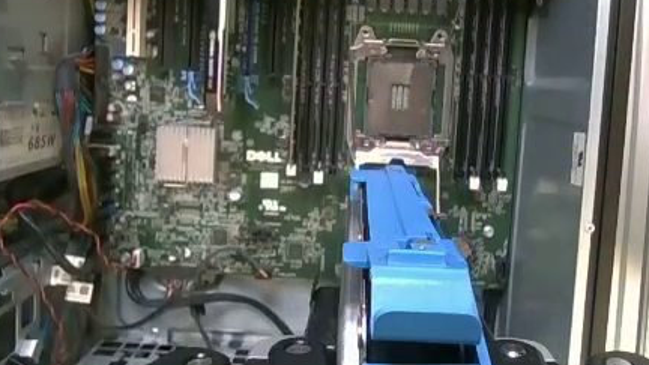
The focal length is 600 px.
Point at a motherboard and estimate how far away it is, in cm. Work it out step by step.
Location: (292, 41)
Edge pixels: (97, 65), (519, 82)
Size in pixels = sqrt((519 - 97)^2 + (82 - 65)^2) = 422 px
Real size: about 31.8 cm
Depth = focal length * real size / size in pixels = 600 * 31.8 / 422 = 45.2 cm
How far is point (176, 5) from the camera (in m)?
0.45
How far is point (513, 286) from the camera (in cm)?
45.4
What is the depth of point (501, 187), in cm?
44.6
